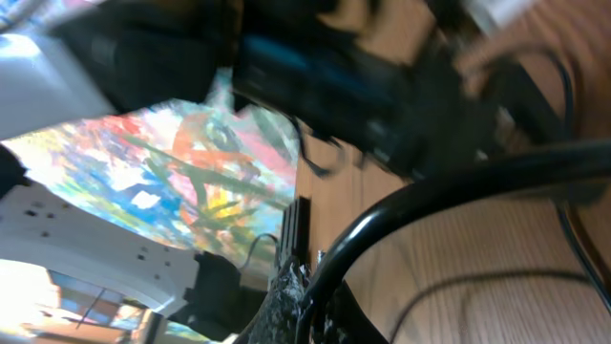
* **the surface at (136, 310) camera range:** 0.343 m
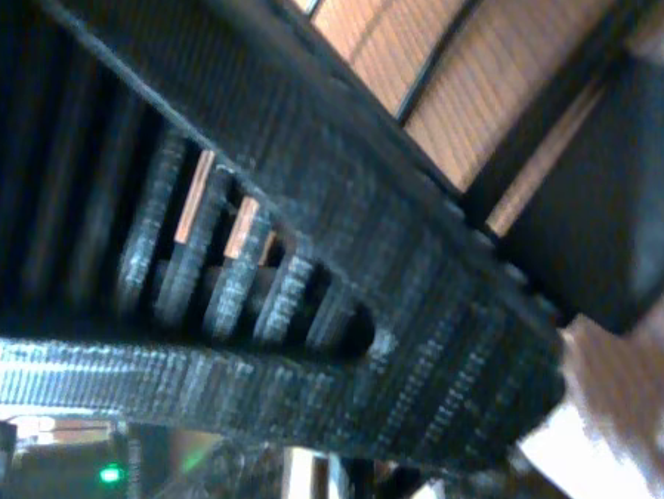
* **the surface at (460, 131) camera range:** 0.138 m
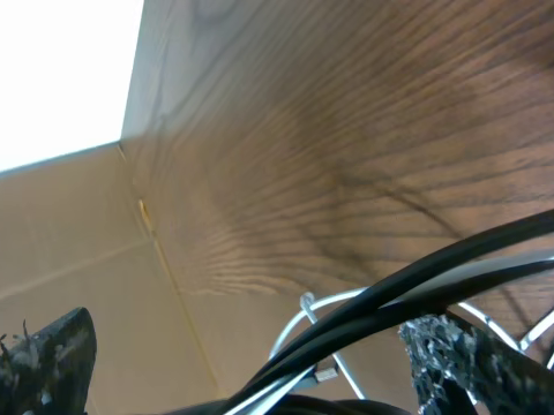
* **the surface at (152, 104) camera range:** 0.491 m
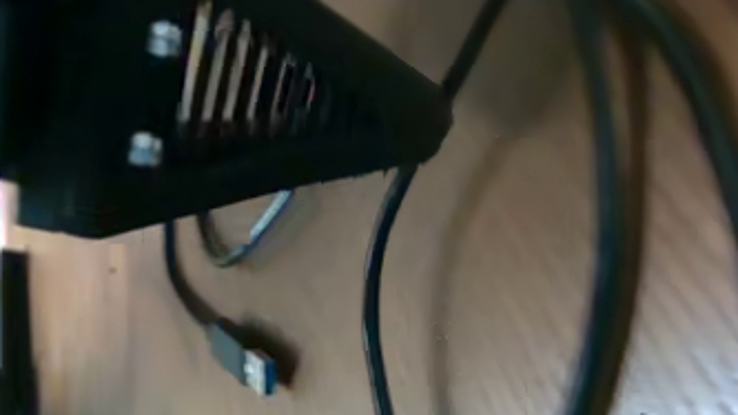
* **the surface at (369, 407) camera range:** 0.190 m
